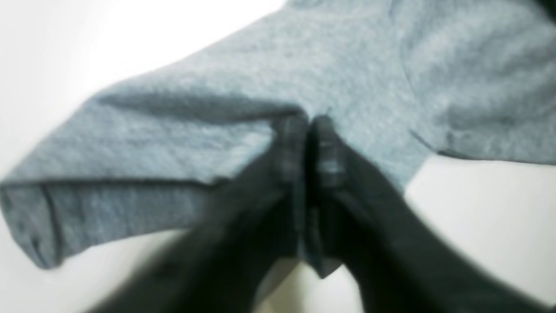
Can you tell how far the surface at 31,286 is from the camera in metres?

0.142 m

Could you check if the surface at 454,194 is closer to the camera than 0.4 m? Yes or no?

yes

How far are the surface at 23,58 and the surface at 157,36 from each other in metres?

0.053 m

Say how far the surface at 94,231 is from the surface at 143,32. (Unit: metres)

0.090 m

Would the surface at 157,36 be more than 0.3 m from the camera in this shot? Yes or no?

no

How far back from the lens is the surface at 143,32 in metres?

0.159 m

